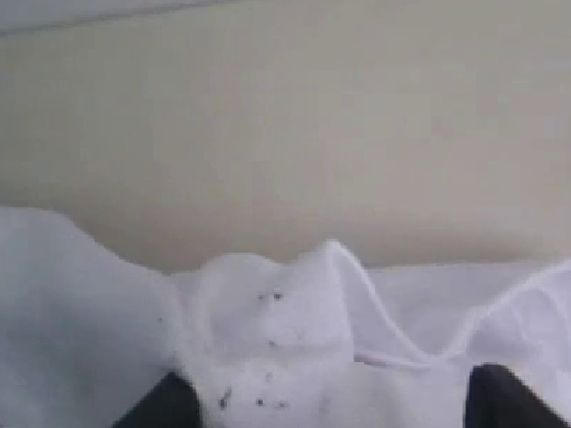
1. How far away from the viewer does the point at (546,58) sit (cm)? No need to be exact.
29 cm
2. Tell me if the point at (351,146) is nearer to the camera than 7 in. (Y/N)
N
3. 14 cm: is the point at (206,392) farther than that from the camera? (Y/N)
N
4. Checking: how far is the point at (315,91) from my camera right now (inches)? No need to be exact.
14 in
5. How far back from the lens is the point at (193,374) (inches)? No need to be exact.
4 in
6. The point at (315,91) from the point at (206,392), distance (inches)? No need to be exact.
11 in
